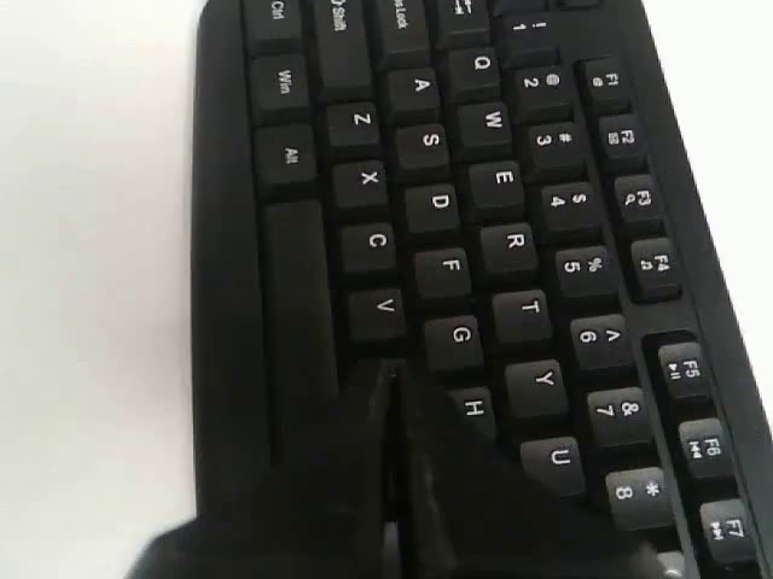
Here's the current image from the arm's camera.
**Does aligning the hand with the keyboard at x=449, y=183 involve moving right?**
Yes.

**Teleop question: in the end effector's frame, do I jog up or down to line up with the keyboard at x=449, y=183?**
Up.

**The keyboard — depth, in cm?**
Approximately 17 centimetres.

